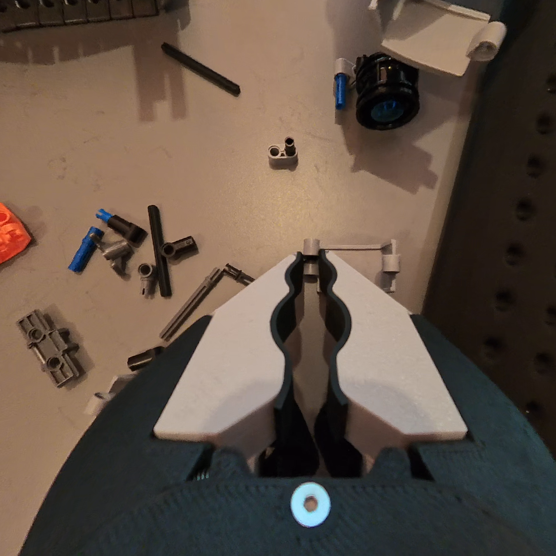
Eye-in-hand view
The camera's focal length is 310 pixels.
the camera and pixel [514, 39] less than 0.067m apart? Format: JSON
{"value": false}
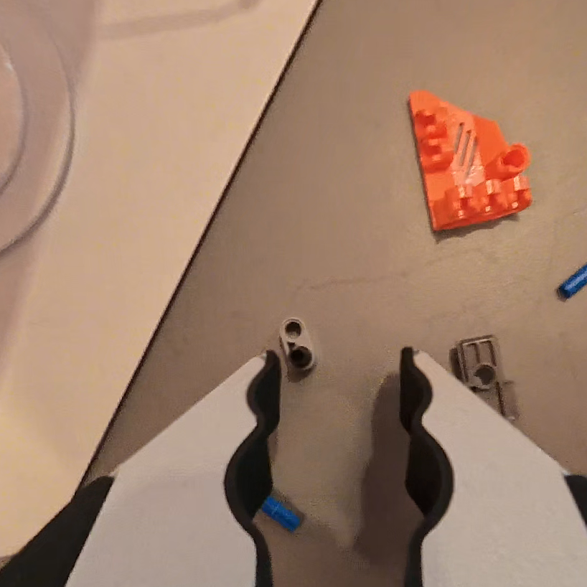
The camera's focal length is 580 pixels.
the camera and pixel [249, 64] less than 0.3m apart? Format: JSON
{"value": true}
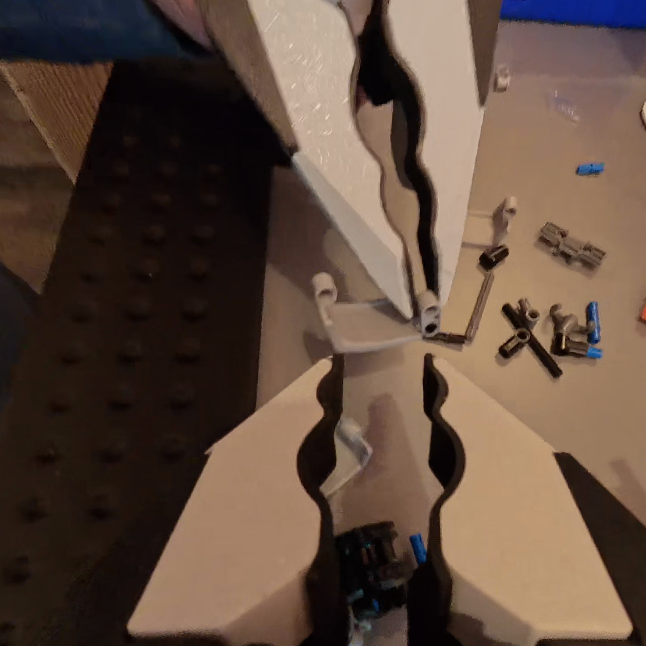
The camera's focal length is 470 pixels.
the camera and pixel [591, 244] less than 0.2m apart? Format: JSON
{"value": false}
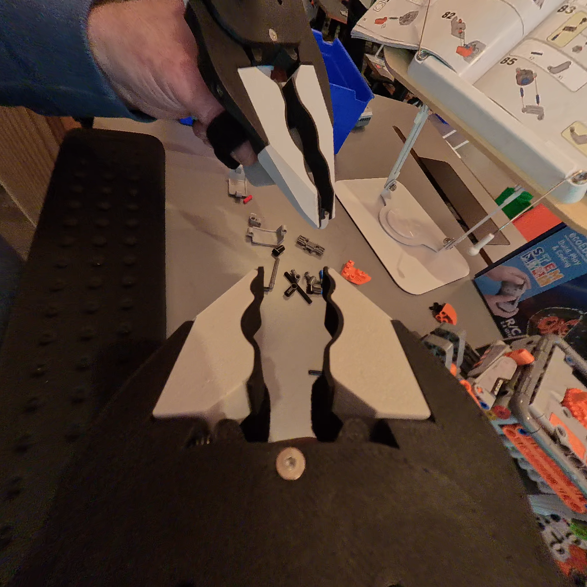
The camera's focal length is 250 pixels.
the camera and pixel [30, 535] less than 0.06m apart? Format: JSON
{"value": false}
